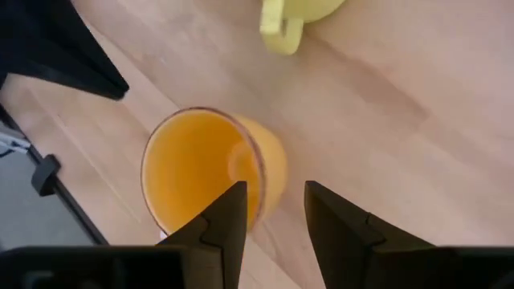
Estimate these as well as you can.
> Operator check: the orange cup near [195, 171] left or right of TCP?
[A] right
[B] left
B
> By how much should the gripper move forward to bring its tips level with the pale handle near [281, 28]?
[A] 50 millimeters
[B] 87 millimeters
B
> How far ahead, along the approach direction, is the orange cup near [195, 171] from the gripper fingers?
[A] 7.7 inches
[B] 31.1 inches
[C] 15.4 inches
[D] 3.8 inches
D
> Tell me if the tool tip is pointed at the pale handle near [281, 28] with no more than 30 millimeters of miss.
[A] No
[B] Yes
A
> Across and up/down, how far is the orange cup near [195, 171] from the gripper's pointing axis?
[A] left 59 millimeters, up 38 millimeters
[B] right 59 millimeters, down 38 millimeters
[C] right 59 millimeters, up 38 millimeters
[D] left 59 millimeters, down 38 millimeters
D
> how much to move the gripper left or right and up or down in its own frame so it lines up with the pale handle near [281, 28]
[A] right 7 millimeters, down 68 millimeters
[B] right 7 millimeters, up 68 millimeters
B
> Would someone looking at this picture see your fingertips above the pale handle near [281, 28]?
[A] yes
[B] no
B
